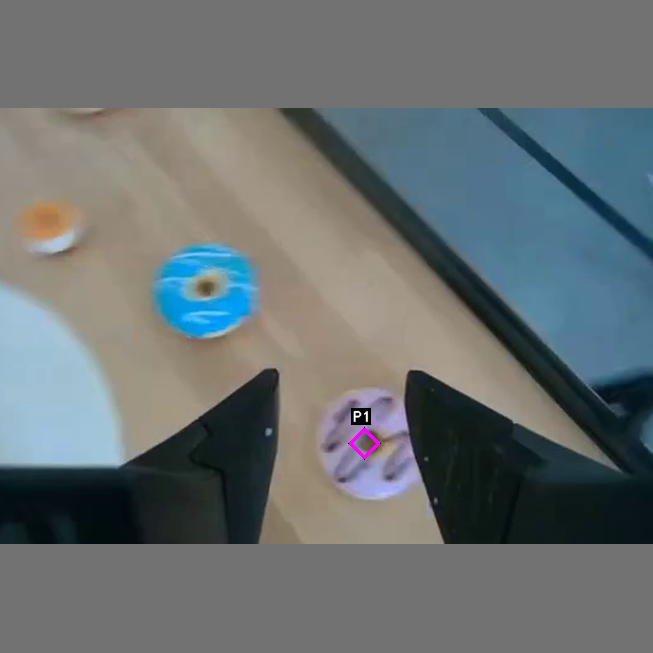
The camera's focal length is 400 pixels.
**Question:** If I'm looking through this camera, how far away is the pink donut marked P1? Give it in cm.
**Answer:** It's roughly 29.8 centimeters from the lens.

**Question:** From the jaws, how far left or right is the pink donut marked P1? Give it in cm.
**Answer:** 3.2 centimeters to the right, approximately.

